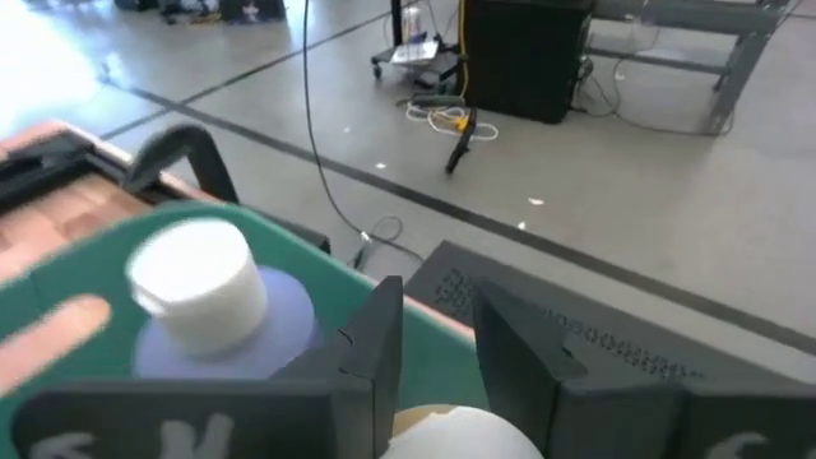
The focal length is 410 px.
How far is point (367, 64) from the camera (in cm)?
287.9
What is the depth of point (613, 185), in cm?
176.2
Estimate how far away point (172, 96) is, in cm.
267.9
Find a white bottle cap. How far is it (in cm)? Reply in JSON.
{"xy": [196, 286], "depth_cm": 9.4}
